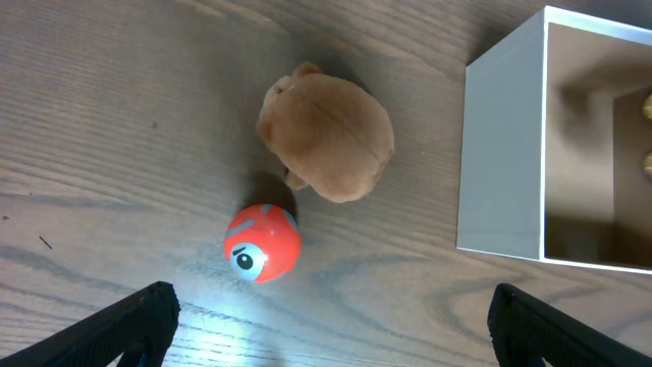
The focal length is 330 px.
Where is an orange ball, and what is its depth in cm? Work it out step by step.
Position in the image: (263, 238)
Edges: (228, 259), (297, 225)
Span in the image = sqrt((297 - 228)^2 + (259 - 225)^2) = 77 px
True span: about 5.5 cm
Distance = focal length * true span / span in the image = 330 * 5.5 / 77 = 23.6 cm
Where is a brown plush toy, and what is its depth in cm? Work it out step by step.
Position in the image: (324, 123)
Edges: (263, 106), (383, 166)
Span in the image = sqrt((383 - 263)^2 + (166 - 106)^2) = 134 px
True span: about 10.1 cm
Distance = focal length * true span / span in the image = 330 * 10.1 / 134 = 24.9 cm
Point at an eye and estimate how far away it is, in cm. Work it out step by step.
Position in the image: (248, 255)
Edges: (234, 247), (260, 273)
Span in the image = sqrt((260 - 234)^2 + (273 - 247)^2) = 37 px
True span: about 2.6 cm
Distance = focal length * true span / span in the image = 330 * 2.6 / 37 = 23.2 cm
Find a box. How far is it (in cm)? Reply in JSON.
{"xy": [555, 187], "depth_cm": 34.2}
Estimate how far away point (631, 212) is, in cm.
33.5
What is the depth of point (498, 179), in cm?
26.7
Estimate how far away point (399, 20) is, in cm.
33.3
